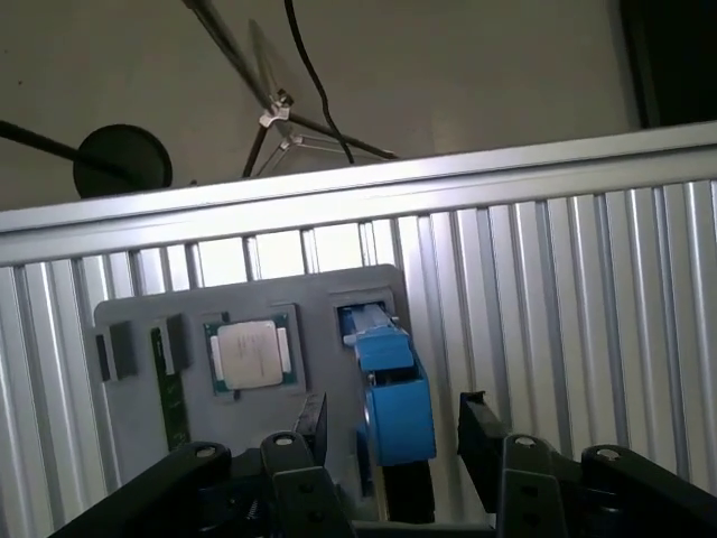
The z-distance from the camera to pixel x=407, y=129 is 111.8 centimetres.
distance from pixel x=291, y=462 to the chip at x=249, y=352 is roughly 19.5 centimetres
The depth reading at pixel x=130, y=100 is 113.1 centimetres.
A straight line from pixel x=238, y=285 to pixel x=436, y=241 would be 13.7 centimetres long.
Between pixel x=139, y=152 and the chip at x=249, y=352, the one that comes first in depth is the chip at x=249, y=352.
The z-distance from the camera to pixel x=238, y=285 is 29.3 centimetres.
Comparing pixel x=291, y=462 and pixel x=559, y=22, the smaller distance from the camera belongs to pixel x=291, y=462.
